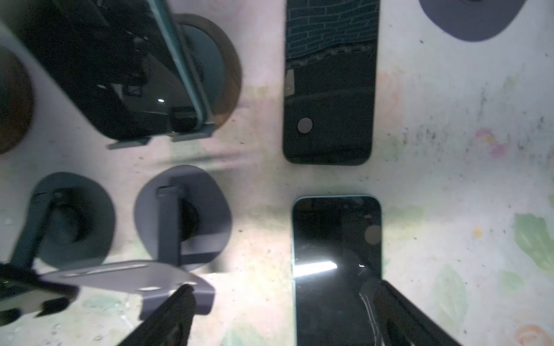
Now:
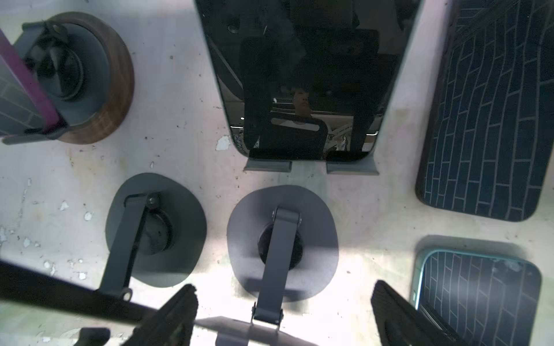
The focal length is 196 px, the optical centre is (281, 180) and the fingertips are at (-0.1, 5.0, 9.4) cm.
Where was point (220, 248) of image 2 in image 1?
[130, 229]
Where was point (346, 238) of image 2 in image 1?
[234, 201]
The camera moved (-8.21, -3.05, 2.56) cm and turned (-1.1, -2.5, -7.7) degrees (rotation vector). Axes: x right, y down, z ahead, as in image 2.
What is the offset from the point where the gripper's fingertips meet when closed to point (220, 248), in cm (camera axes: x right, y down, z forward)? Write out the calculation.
Same point in image 1: (130, 229)
Lens distortion: small
With the camera's turn undone = (130, 229) rotated by (1.1, 2.5, 7.7) degrees = (139, 204)
Parallax in x = 139 - 220 = -81 px
Pixels from centre = 139 - 281 = -142 px
Depth = (focal length * move right - pixels from centre * move ahead) / parallax = (196 * (-8.21) - (-142) * 2.56) / (-81) = (-1609.16 - (-363.52)) / (-81) = -1245.64 / (-81) = 15.4 cm
Right of the camera: about -4.8 cm
Down from the camera: about 5.1 cm
From the fingertips = (right, down, depth) - fingertips = (-4.8, 5.1, 15.4) - (-0.1, 5.0, 9.4) = (-4.7, 0.1, 6.0) cm
Between the fingers? no
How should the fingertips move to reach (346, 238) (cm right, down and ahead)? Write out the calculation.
Same point in image 1: (234, 201)
Lens distortion: small
With the camera's turn undone = (234, 201) rotated by (1.1, 2.5, 7.7) degrees = (241, 191)
Parallax in x = 241 - 346 = -105 px
Pixels from centre = 241 - 281 = -40 px
Depth = (focal length * move right - pixels from centre * move ahead) / parallax = (196 * (-8.21) - (-40) * 2.56) / (-105) = (-1609.16 - (-102.4)) / (-105) = -1506.76 / (-105) = 14.4 cm
Right of the camera: about 4.8 cm
Down from the camera: about 4.0 cm
From the fingertips = (right, down, depth) - fingertips = (4.8, 4.0, 14.4) - (-0.1, 5.0, 9.4) = (4.9, -1.0, 5.0) cm
Between the fingers? no
